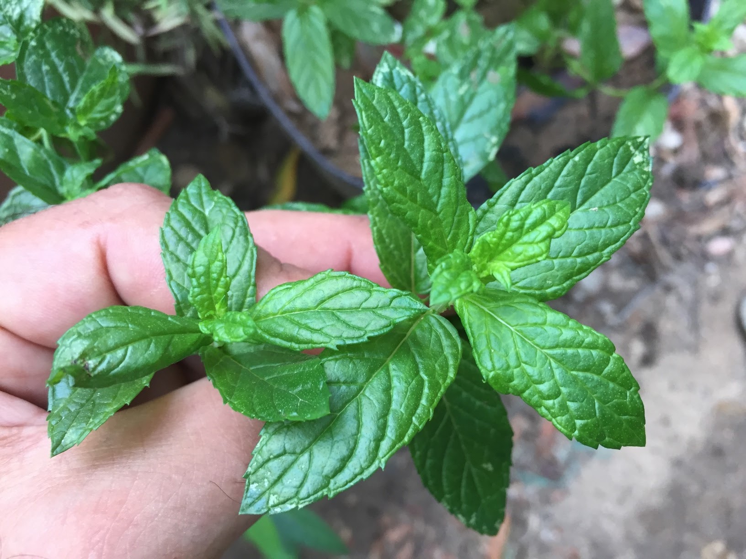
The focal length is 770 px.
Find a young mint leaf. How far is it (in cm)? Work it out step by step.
Pixel: (356, 417)
Edges: (244, 514), (453, 329)
Apparent size = √((453 − 244)² + (514 − 329)²) = 279 px
True size ≈ 5.8 cm
Depth = focal length × true size / apparent size = 770 × 5.8 / 279 = 16.0 cm
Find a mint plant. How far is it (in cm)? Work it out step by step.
Pixel: (389, 328)
Edges: (53, 399), (635, 229)
Apparent size = √((635 − 53)² + (399 − 229)²) = 606 px
True size ≈ 12.8 cm
Depth = focal length × true size / apparent size = 770 × 12.8 / 606 = 16.3 cm
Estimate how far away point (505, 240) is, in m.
0.157
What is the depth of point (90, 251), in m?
0.193
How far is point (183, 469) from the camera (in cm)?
17.8
